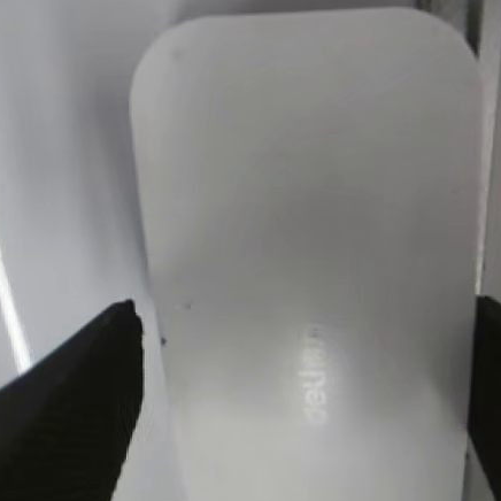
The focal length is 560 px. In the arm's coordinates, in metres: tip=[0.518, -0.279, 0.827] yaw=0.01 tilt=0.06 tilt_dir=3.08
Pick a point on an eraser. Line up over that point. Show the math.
Eraser: pixel (307, 251)
Spot straight below the gripper: (298, 336)
Offset right in the picture: about 0.002 m
Offset up in the picture: about 0.027 m
Picture right, in the arm's axes = (cos(yaw), sin(yaw)) = (cos(0.01), sin(0.01)) = (1.000, 0.010)
Picture up, in the arm's axes = (-sin(yaw), cos(yaw)) = (-0.010, 1.000)
Move = offset right * picture right + offset up * picture up = 0.002 * (1.000, 0.010) + 0.027 * (-0.010, 1.000) = (0.002, 0.027) m
Target = tip + move = (0.518, -0.279) + (0.002, 0.027) = (0.520, -0.252) m
Distance to move = sqrt(0.002^2 + 0.027^2) = 0.027 m
Already lined up (within 0.02 m)? 0.027 >= 0.02, so no
